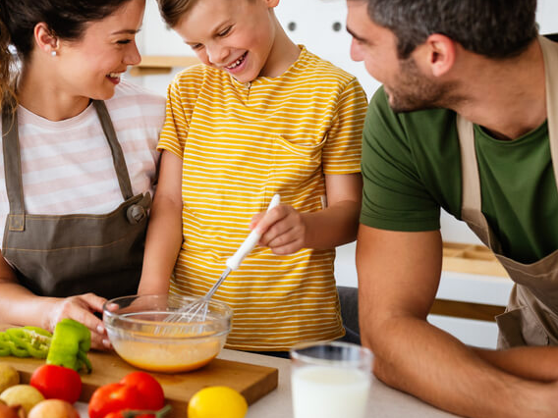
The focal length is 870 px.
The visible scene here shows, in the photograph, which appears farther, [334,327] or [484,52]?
[334,327]

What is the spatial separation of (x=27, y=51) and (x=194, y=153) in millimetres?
400

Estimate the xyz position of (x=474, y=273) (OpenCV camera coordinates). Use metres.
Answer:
(0.57, 0.19, 2.62)

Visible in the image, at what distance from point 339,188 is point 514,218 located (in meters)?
0.38

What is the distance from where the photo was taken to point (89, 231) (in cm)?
167

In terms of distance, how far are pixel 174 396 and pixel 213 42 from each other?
2.40 ft

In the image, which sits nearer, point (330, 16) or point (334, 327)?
point (334, 327)

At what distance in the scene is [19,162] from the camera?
5.47 feet

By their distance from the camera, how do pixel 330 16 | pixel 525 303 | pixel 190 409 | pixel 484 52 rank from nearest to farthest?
pixel 190 409 → pixel 484 52 → pixel 525 303 → pixel 330 16

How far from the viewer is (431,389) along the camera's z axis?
1200mm

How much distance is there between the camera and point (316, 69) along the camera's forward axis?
5.67ft

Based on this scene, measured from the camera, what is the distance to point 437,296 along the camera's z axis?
261 centimetres

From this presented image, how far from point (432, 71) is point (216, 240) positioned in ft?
2.01

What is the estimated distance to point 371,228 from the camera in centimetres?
146

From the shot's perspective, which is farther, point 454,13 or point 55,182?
point 55,182

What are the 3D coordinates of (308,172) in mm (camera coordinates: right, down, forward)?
(57, -71, 1669)

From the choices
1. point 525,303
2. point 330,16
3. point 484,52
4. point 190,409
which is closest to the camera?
point 190,409

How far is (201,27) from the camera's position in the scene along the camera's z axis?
1594 mm

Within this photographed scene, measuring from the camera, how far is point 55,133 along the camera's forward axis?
1.74 meters

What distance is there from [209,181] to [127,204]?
0.17 metres

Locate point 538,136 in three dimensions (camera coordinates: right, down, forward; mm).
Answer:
(384, -108, 1315)

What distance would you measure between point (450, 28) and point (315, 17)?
203 cm

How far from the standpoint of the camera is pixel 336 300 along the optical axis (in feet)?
5.80
